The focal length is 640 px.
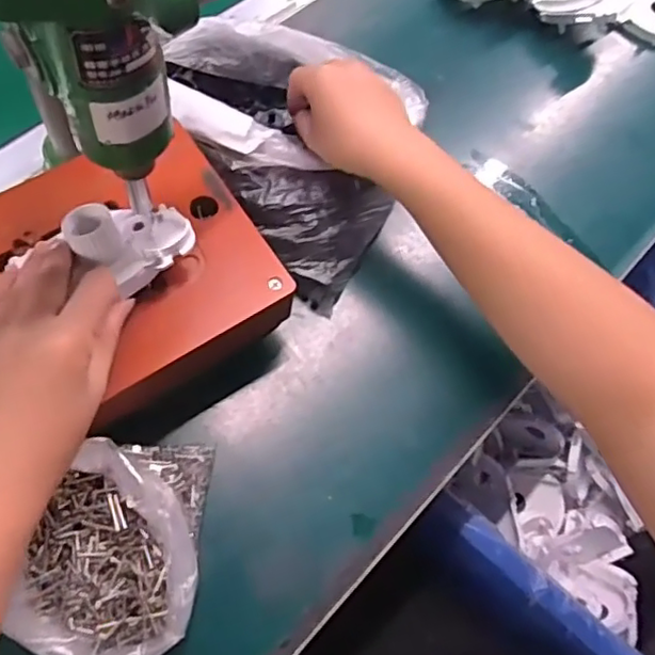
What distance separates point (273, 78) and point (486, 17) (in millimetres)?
217

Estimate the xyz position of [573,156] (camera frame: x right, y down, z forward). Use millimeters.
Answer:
(198, -140, 525)

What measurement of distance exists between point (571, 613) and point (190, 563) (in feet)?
1.090

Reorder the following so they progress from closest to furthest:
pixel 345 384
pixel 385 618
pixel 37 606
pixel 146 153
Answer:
1. pixel 146 153
2. pixel 37 606
3. pixel 345 384
4. pixel 385 618

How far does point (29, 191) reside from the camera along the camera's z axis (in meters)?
0.379

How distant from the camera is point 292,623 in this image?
0.372 metres

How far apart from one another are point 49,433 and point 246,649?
0.545ft

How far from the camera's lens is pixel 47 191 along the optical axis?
0.380 meters

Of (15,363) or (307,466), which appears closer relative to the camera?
(15,363)

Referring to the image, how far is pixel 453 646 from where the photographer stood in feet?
1.745

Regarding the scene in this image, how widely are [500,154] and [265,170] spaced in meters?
0.206

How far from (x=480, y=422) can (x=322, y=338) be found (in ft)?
0.379

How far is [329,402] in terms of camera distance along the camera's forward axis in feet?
1.405

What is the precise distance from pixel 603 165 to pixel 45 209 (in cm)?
42.9

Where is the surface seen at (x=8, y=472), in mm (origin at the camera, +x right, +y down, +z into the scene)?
(-140, 63, 280)

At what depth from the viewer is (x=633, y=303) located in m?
0.370

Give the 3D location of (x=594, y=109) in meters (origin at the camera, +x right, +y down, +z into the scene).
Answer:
(0.224, -0.184, 0.542)

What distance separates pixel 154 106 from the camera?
0.253 metres

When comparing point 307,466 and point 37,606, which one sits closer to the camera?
point 37,606

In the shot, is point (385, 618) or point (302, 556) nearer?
point (302, 556)

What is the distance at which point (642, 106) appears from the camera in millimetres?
557

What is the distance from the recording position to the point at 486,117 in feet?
1.733

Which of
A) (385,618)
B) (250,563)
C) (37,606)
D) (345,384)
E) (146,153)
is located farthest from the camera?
(385,618)
